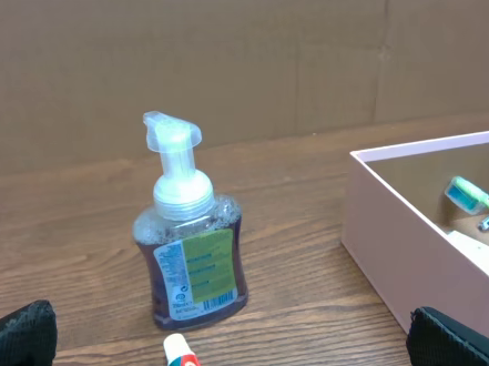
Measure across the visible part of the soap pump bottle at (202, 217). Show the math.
Actual span ~ 7.8 cm
Opposite edges: (134, 223), (240, 214)
Span in the image = sqrt((240 - 134)**2 + (223 - 214)**2) = 106 px
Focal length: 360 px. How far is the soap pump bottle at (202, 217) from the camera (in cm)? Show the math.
Depth = focal length * actual span / span in the image = 360 * 7.8 / 106 = 26.5 cm
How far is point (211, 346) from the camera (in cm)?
28.3
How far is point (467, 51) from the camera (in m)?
0.620
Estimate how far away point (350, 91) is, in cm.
61.9
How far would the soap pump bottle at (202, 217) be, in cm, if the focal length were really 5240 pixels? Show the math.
Depth = focal length * actual span / span in the image = 5240 * 7.8 / 106 = 385.6 cm
